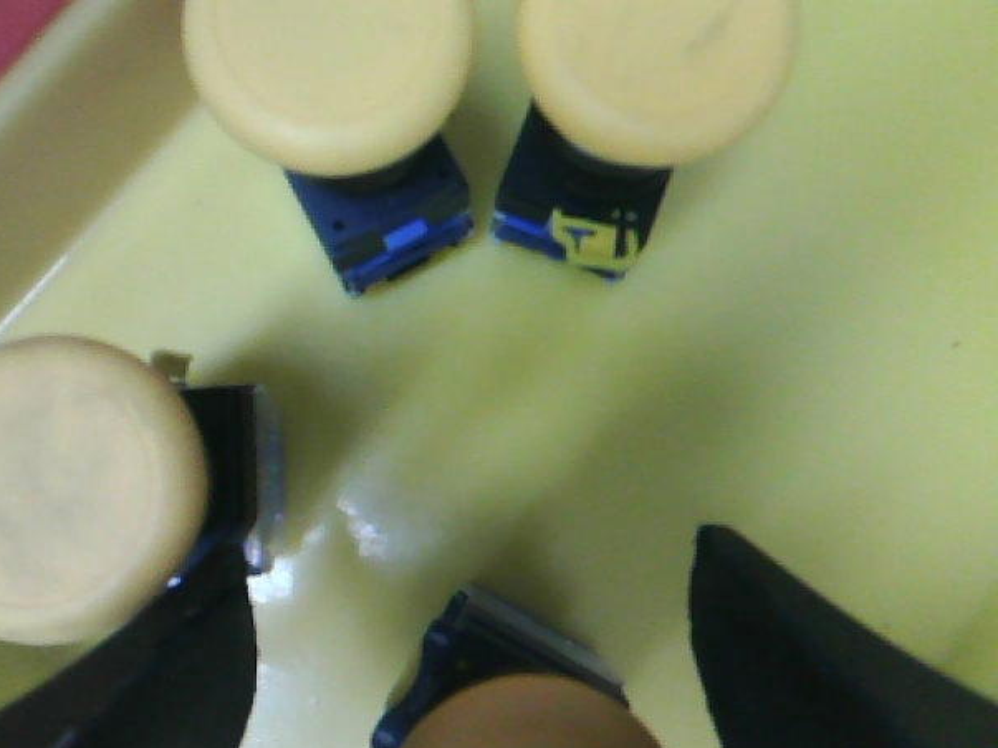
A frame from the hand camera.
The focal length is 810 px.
Query: If the gripper were to line up with the yellow tray at (798, 330), would it shift left or right?
Result: right
Query: Should the gripper go up or down in the onboard camera view so it's aimed squarely at the yellow tray at (798, 330)?
Result: up
Query: From the camera, how far is the yellow tray at (798, 330)? Use cm.
Result: 18 centimetres
